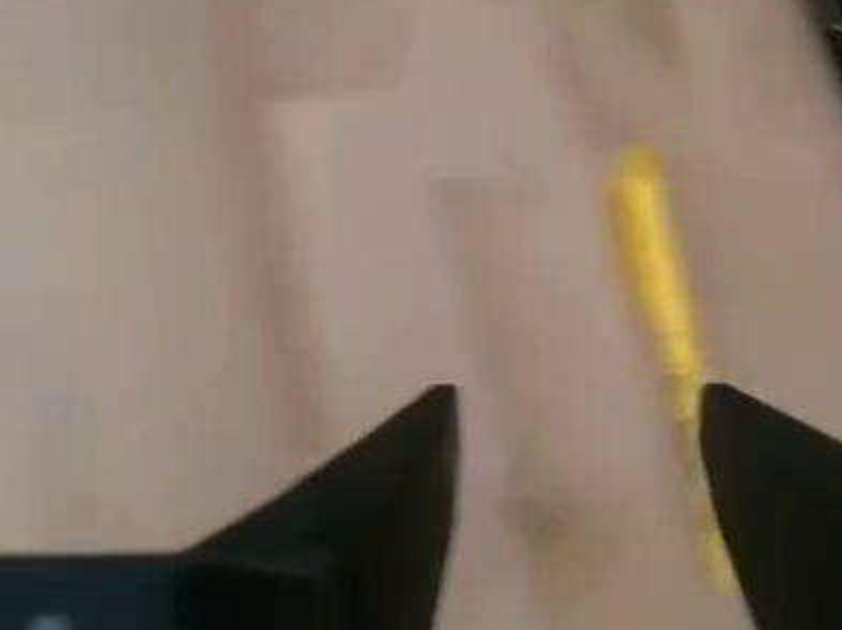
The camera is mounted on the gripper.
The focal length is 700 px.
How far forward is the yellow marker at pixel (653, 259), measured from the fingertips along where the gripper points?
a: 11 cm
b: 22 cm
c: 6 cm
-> a
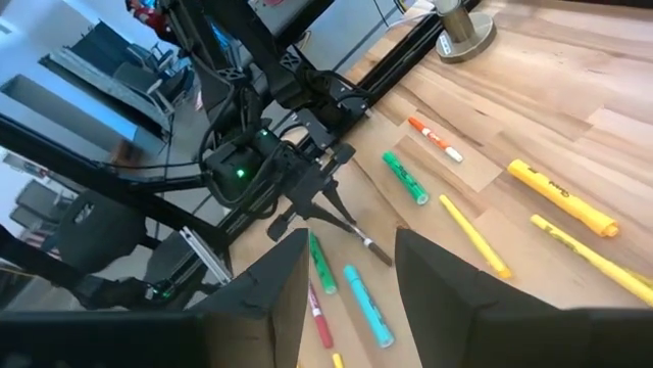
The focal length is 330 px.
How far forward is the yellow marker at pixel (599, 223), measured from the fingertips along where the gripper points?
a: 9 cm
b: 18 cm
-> b
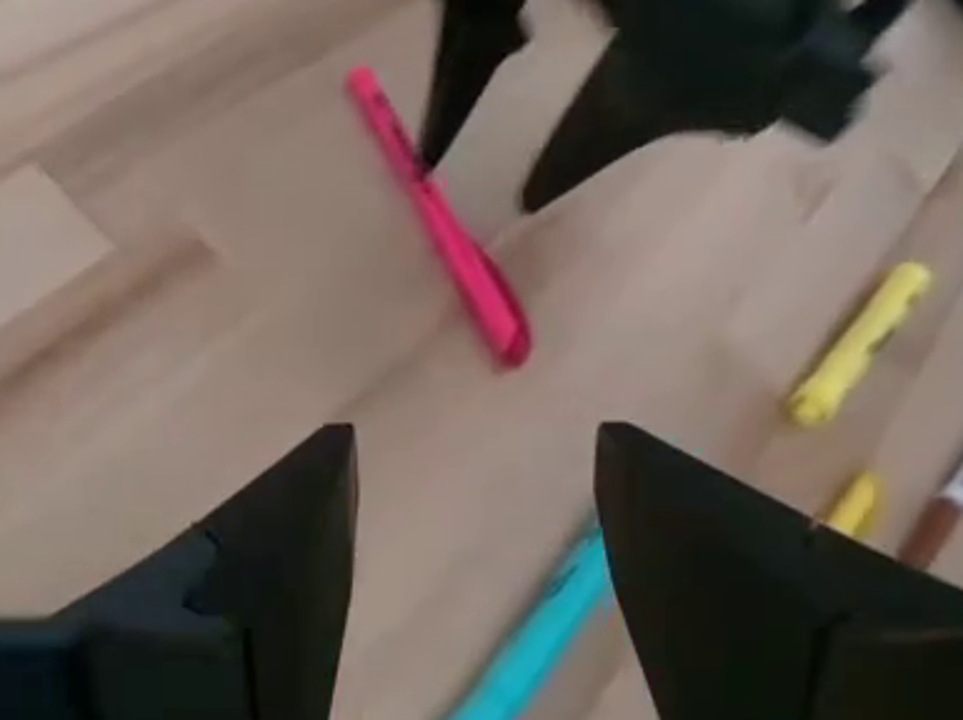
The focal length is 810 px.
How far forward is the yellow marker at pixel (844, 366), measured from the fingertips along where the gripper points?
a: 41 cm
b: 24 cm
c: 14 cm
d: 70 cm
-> b
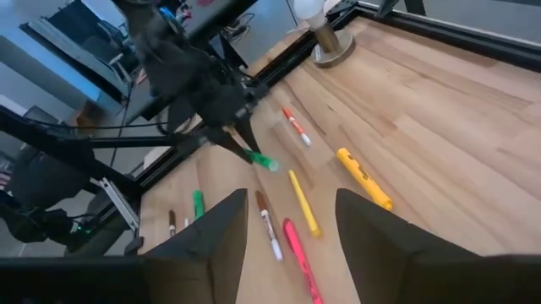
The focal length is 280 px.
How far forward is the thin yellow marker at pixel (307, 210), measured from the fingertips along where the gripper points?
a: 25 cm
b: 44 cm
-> a
